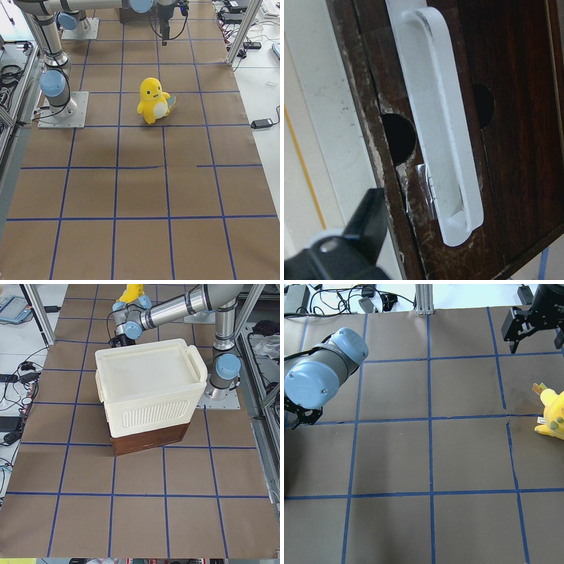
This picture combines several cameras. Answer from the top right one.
Prompt: how far r the fingers from the handle @ (436, 133)
I need it in centimeters.
Response: 8.9 centimetres

